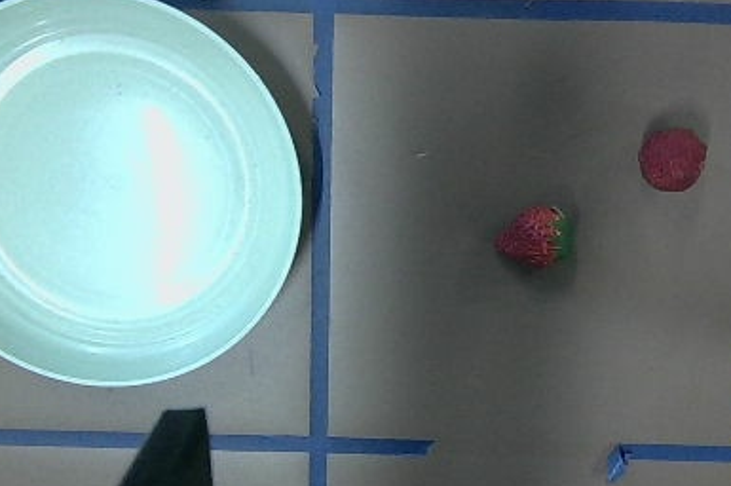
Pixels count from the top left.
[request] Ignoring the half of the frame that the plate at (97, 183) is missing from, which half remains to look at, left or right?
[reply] Left
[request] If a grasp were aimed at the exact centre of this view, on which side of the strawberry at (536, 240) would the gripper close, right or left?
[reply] Left
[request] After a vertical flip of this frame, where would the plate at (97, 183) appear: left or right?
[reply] Left
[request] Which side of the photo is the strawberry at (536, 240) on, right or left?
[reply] Right
